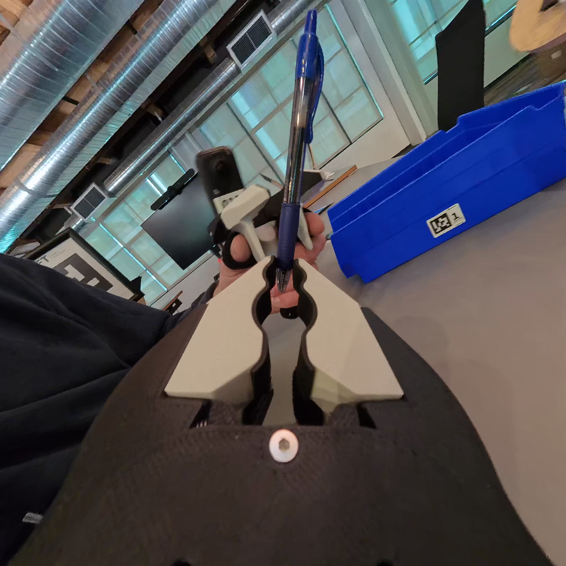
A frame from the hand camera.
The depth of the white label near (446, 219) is 0.32m.
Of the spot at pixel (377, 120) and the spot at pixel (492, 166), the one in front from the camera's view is the spot at pixel (492, 166).
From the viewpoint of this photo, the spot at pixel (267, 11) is 3.65m away.
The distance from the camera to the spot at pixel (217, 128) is 4.62m.
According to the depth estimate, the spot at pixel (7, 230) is 3.09m from the camera.
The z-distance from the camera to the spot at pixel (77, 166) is 3.01m.
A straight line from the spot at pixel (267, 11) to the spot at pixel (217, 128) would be 1.85m long.
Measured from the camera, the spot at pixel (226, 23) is 3.32m away.
